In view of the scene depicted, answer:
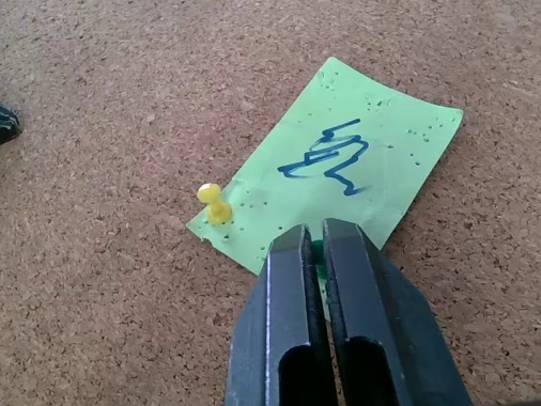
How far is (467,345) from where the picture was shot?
0.346 feet

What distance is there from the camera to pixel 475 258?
117 mm

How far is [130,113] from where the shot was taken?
0.538 feet

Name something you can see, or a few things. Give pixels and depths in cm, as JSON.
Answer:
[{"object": "yellow pushpin", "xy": [213, 201], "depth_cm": 12.6}, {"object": "green note", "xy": [351, 160], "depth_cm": 13.7}]

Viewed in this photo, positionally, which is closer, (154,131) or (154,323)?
(154,323)

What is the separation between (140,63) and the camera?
17.8 centimetres

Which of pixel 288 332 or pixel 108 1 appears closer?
pixel 288 332

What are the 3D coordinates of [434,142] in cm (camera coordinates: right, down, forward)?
(5.3, -2.0, 13.7)

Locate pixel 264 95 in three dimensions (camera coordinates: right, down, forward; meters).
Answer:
(-0.002, -0.040, 0.159)

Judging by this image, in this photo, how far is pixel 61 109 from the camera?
0.563 feet

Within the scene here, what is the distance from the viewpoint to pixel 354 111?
0.148 m

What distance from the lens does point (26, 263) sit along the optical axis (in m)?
0.136

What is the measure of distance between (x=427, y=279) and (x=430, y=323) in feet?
0.173

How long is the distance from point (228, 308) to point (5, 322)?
0.069 metres

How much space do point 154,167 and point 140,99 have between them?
0.115 feet

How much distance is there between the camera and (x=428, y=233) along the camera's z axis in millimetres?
122

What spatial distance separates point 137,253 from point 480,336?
10.1cm

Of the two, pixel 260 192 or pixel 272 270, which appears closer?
pixel 272 270
